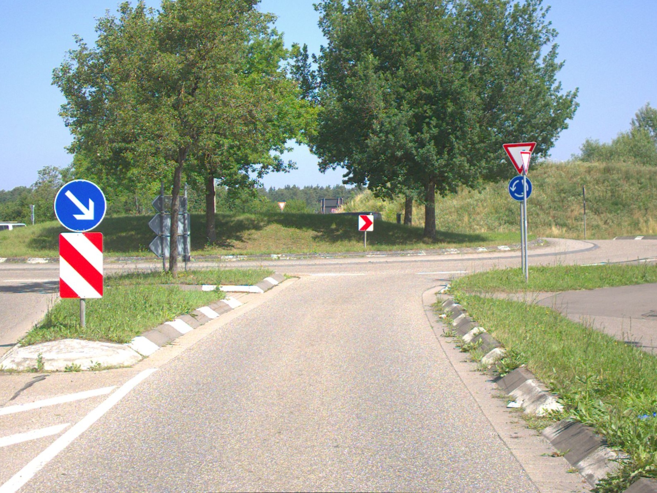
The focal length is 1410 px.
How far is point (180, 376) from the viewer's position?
1346cm

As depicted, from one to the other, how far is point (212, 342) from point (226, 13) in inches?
531

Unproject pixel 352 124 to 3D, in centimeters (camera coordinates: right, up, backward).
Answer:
(84, 413, -4793)

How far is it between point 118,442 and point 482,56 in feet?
128

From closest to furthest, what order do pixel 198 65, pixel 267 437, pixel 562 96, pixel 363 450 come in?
pixel 363 450 → pixel 267 437 → pixel 198 65 → pixel 562 96

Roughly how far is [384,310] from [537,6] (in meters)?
26.1

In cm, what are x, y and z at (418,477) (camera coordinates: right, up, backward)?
(54, -138, -846)

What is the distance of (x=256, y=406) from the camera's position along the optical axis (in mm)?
11447

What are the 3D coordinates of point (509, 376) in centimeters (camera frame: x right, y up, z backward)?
(170, -122, -1327)

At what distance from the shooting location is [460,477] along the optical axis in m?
8.40

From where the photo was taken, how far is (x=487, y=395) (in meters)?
12.4

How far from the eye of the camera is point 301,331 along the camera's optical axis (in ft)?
63.2

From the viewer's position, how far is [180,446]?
9.41 meters

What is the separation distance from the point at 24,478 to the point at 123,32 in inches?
883

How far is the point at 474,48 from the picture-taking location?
47237 mm

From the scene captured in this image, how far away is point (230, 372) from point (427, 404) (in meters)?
2.87

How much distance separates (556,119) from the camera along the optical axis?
47090 mm

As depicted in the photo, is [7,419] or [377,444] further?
[7,419]

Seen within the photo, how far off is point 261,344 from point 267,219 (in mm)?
32539

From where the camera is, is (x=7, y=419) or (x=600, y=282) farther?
(x=600, y=282)

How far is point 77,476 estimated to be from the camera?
8.35 meters

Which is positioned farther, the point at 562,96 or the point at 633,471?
the point at 562,96

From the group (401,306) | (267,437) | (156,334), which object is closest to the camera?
(267,437)
